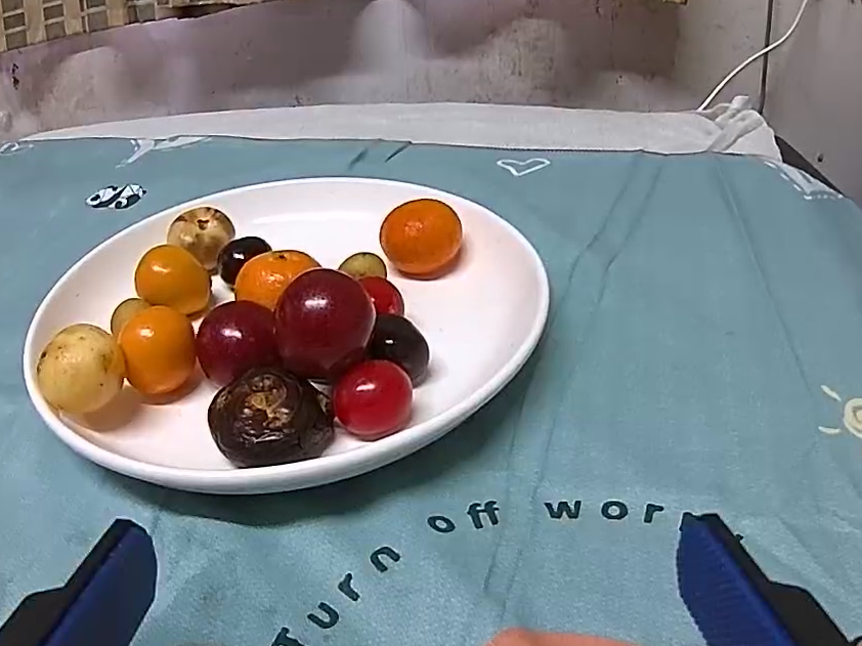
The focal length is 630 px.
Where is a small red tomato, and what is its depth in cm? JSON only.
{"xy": [371, 398], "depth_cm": 23.5}
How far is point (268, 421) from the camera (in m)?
0.222
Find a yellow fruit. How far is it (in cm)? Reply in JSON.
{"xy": [79, 368], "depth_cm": 22.2}
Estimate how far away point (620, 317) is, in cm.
30.8
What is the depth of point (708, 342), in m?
0.285
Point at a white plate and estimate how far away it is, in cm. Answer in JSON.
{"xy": [502, 311], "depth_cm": 29.8}
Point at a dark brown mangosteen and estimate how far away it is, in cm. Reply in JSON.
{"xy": [268, 417], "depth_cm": 22.3}
